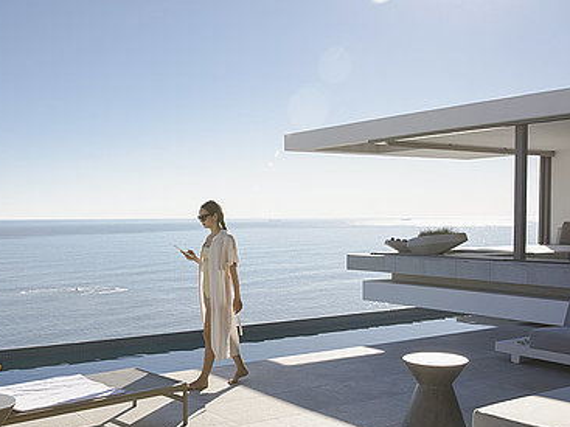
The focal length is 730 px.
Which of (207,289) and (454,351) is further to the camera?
(454,351)

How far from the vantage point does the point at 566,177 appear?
41.1 feet

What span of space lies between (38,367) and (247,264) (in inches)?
1221

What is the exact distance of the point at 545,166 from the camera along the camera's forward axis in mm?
12791

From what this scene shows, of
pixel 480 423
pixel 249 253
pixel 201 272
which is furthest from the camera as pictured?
pixel 249 253

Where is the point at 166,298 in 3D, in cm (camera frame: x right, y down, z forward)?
(-411, 298, 2513)

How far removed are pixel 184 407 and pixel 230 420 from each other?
1.23 feet

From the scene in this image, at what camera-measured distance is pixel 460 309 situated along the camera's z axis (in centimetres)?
848

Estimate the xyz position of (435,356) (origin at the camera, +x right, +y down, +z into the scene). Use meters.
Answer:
(0.97, 0.92, 4.82)

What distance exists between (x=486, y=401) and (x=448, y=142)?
5.37 m

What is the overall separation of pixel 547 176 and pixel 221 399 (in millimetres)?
9005

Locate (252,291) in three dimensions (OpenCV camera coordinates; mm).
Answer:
(-1227, 2900, 27233)

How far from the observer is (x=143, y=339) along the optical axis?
9231 millimetres

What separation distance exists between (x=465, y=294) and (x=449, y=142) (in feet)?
9.20

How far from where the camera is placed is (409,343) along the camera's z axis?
8.26m

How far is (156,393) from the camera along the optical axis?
457 cm

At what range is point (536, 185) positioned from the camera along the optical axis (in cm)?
1337

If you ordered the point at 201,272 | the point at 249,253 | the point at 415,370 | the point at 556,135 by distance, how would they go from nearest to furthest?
the point at 415,370, the point at 201,272, the point at 556,135, the point at 249,253

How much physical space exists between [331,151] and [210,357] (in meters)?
5.15

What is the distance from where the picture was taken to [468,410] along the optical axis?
17.5 feet

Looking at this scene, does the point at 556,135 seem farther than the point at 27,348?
Yes

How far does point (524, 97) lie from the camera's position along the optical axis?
754 centimetres

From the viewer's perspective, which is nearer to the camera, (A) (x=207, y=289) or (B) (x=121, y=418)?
(B) (x=121, y=418)
